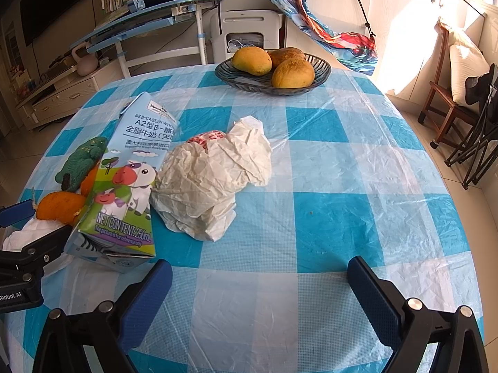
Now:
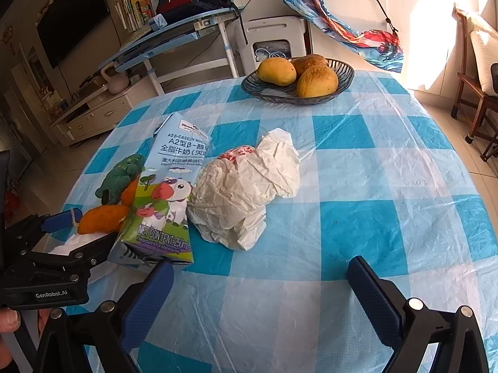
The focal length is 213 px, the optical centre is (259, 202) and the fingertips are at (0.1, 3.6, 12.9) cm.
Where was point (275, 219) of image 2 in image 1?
[247, 207]
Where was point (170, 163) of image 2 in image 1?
[134, 146]
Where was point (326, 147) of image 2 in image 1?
[299, 138]
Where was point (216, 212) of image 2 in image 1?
[183, 199]
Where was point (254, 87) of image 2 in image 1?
[227, 74]
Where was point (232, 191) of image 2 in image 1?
[201, 176]
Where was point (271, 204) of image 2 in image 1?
[242, 192]
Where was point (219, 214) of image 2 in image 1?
[186, 201]
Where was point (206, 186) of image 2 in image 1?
[173, 170]
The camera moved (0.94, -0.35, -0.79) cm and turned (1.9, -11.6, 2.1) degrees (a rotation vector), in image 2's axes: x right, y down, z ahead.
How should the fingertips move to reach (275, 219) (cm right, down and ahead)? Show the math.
Same point in image 1: (247, 207)
Lens distortion: small
Without the rotation = (247, 207) rotated by (-1.9, 11.6, -2.1) degrees = (291, 214)
Parallax in x = 291 − 275 = 16 px
Pixels from centre = 291 − 259 = 32 px
Depth = (focal length × move right − pixels from centre × move ahead) / parallax = (213 × 0.94 − 32 × (-0.79)) / 16 = (200.22 − (-25.28)) / 16 = 225.5 / 16 = 14.1 cm
Right of the camera = (x − centre x) × depth / focal length = (275 − 259) × 14.1 / 213 = 1.1 cm
Down from the camera = (y − centre y) × depth / focal length = (219 − 202) × 14.1 / 213 = 1.1 cm
From the fingertips = (right, down, depth) − fingertips = (1.1, 1.1, 14.1) − (0.1, 3.6, 12.9) = (1.0, -2.5, 1.2) cm
Would closing now pinch that exact spot? no
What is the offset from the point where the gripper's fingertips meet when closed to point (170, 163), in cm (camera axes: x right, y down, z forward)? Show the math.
Same point in image 1: (134, 146)
Lens distortion: too large to triangulate
Depth by eye ≈ 13.8 cm
Right of the camera ≈ -6.3 cm
Down from the camera ≈ -2.7 cm
From the fingertips = (right, down, depth) − fingertips = (-6.3, -2.7, 13.8) − (0.1, 3.6, 12.9) = (-6.4, -6.3, 0.9) cm
Would closing now pinch that exact spot? no
